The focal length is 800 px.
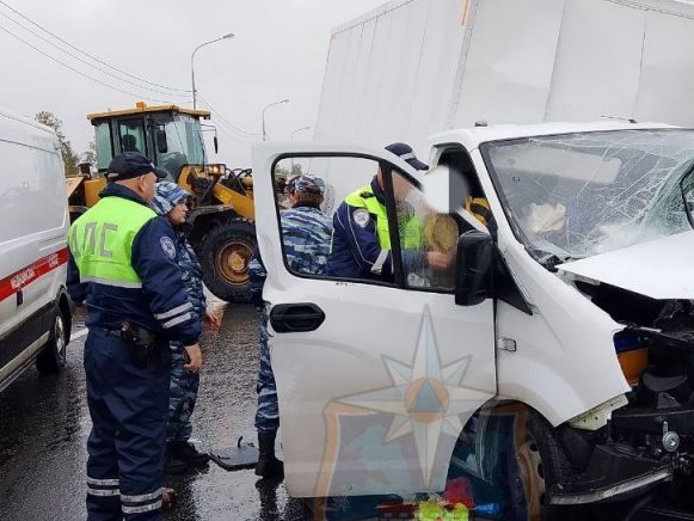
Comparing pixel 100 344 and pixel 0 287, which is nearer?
pixel 100 344

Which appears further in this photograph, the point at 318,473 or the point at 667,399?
the point at 318,473

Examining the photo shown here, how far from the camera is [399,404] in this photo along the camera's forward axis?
3506 millimetres

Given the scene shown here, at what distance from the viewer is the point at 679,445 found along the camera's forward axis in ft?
9.41

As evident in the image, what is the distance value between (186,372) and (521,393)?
2342 mm

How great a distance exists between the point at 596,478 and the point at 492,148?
1.65 meters

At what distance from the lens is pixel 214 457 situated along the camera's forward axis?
468 cm

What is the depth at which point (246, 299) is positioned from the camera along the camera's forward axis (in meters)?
11.2

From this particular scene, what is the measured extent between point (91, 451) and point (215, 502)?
36.8 inches

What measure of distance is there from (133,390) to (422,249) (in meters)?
1.41

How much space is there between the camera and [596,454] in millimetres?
2971

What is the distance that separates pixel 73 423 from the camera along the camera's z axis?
5.83 m

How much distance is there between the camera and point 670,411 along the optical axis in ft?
9.49

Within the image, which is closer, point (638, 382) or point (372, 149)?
point (638, 382)

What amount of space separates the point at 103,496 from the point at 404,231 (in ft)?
5.95

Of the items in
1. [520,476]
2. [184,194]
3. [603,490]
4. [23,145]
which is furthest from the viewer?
[23,145]

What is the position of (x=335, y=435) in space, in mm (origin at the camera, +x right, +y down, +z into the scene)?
(-51, 778, 3561)

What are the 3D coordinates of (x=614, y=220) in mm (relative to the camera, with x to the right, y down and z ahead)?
(1209, -181, 3565)

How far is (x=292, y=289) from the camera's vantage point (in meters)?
3.58

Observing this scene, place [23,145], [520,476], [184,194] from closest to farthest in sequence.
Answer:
[520,476] < [184,194] < [23,145]

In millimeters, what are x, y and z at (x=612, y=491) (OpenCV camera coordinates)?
(977, 851, 2904)

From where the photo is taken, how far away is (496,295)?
3503 mm

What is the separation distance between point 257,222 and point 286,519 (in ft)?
5.03
